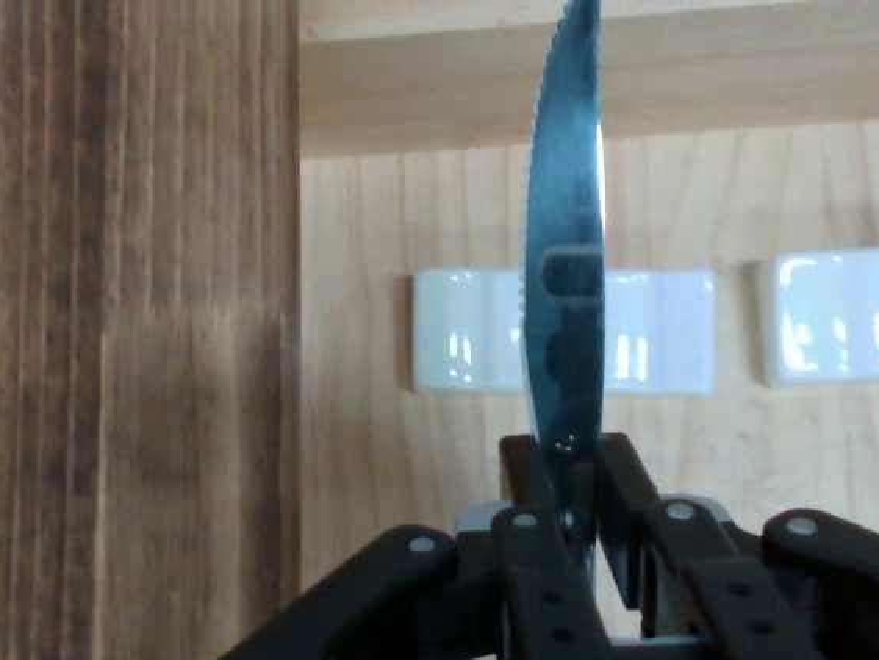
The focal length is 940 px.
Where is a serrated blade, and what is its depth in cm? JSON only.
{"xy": [565, 222], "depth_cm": 17.9}
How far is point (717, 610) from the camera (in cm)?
11.2
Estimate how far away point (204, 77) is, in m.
0.26
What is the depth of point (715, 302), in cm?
31.9
